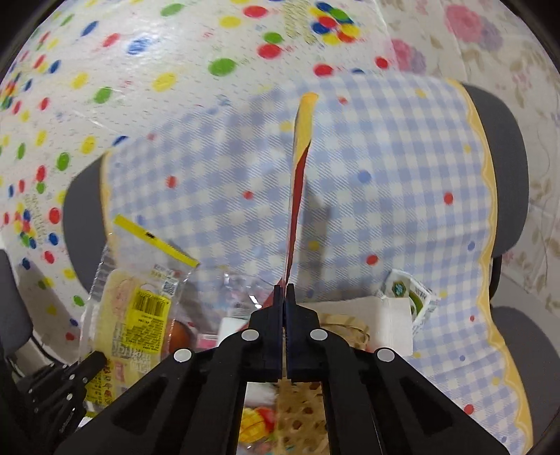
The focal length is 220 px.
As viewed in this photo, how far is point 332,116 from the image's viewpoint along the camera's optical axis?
0.698ft

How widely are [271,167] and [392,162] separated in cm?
13.8

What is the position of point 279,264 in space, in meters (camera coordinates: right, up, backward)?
(-0.004, -0.031, -0.253)

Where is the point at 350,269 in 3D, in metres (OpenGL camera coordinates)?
(0.082, -0.038, -0.249)

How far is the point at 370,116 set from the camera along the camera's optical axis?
206 millimetres

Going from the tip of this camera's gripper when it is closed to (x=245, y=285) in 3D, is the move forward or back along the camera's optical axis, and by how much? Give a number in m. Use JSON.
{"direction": "forward", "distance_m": 0.125}

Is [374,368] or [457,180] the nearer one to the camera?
[374,368]

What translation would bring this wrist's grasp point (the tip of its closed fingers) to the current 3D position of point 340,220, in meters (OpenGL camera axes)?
(0.062, 0.056, -0.103)

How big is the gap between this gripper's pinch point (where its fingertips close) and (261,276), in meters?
0.128

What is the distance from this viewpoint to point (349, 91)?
0.208 m

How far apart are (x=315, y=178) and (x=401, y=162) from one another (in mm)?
103

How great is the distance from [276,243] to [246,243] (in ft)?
0.113

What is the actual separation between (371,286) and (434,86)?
29.5 cm

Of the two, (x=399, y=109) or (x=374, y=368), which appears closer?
(x=374, y=368)

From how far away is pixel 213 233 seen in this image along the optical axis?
236 millimetres

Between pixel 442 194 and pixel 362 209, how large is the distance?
0.361 ft

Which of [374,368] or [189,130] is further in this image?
[189,130]

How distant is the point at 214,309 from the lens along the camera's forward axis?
27.4 cm

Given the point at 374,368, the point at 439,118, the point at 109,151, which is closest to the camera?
the point at 374,368

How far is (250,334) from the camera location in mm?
78

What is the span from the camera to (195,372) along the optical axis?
61mm

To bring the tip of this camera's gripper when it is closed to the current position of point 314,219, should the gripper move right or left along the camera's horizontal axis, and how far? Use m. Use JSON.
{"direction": "right", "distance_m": 0.034}

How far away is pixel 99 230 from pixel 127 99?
0.890ft

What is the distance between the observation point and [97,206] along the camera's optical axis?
10.20 inches

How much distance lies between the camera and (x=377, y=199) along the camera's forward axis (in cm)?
22.0

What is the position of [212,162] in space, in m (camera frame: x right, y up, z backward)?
(-0.077, 0.083, -0.220)

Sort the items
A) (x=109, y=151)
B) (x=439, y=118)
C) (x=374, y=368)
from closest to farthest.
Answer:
(x=374, y=368) < (x=439, y=118) < (x=109, y=151)
